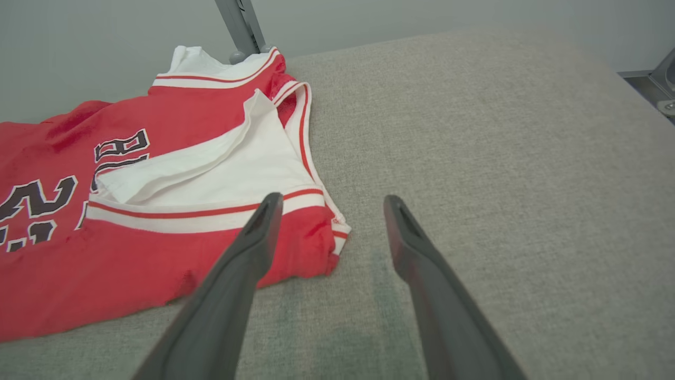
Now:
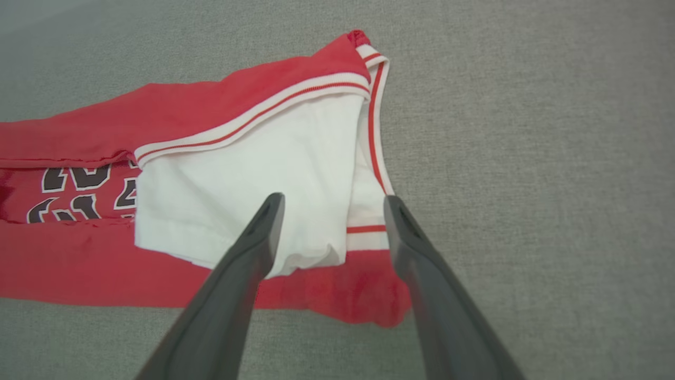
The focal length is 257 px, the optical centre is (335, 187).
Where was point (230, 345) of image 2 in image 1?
on the gripper
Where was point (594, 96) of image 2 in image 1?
[545, 228]
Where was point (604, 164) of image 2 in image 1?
[573, 309]
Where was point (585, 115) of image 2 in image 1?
[541, 251]
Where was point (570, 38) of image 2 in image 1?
[509, 166]
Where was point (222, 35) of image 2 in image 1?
hidden
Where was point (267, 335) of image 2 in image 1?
out of view
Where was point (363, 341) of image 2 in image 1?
out of view
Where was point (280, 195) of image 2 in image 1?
on the gripper
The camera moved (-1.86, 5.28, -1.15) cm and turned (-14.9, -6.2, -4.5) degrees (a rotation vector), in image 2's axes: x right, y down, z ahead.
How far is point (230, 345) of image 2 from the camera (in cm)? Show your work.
Match in image 1: it moves with the camera, so can't triangulate
Depth by eye: about 6.0 cm
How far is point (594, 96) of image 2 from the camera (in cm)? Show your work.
Match in image 1: (545, 228)
Lens distortion: too large to triangulate
Depth by eye: about 14.9 cm
